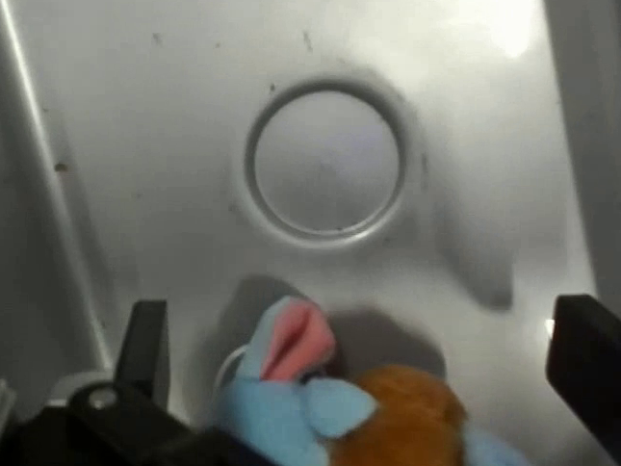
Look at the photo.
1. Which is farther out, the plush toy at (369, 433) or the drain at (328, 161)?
the drain
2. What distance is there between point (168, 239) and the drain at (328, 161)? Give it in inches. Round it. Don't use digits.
two inches
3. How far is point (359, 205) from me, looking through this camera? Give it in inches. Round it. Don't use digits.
seven inches
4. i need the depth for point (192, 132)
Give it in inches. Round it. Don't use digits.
seven inches
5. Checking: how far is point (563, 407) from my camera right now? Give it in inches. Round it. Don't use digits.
eight inches
